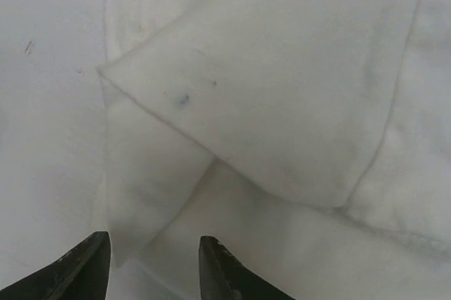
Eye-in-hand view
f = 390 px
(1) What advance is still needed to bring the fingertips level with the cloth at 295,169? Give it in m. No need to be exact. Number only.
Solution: 0.03
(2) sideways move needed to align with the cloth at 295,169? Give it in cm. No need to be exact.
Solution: 6 to the right
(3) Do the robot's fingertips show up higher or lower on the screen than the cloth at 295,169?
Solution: lower
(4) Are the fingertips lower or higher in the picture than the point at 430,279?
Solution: higher
